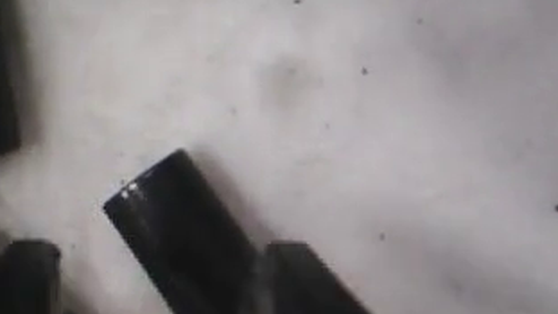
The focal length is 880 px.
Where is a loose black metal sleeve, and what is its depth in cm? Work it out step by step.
Location: (185, 253)
Endpoints: (159, 290), (243, 232)
Size in the image = √((243 - 159)² + (290 - 232)²) = 102 px
Real size ≈ 1.7 cm
Distance = focal length × real size / size in the image = 880 × 1.7 / 102 = 14.7 cm
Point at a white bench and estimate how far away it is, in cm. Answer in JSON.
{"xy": [397, 135], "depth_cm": 15.3}
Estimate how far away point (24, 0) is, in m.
0.17
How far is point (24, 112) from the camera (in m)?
0.17
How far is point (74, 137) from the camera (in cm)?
16.7
